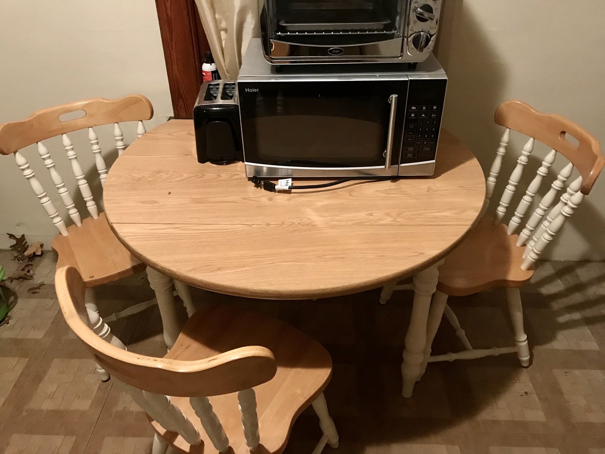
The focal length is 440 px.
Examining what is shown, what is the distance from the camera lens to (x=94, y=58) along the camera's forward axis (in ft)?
5.10

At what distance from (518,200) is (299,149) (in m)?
1.17

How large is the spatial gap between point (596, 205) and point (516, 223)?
72 cm

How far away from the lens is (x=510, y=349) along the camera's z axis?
155 cm

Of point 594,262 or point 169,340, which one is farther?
point 594,262

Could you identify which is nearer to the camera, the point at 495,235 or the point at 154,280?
the point at 154,280

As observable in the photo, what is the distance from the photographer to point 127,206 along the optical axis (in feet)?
3.58

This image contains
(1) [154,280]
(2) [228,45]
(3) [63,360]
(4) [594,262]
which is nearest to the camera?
(1) [154,280]

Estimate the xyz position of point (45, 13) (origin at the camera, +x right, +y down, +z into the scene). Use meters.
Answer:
(-0.86, -0.71, 1.49)

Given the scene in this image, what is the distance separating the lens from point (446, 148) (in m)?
1.31

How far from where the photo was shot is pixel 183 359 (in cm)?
108

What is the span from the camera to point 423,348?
136 centimetres

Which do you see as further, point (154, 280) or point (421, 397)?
point (421, 397)

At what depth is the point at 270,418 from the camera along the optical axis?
3.24 ft

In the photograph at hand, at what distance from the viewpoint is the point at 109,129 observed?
1719 millimetres

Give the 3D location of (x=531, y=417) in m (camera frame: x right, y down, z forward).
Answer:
(0.76, 0.63, 1.47)

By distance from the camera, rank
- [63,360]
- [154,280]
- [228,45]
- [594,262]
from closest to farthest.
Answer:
[154,280] < [228,45] < [63,360] < [594,262]

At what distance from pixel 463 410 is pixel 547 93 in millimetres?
1139

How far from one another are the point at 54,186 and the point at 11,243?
491 mm

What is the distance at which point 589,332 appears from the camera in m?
1.74

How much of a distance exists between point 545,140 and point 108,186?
124 cm

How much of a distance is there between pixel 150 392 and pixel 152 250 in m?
0.31

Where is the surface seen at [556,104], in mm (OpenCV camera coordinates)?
(912, -440, 1596)
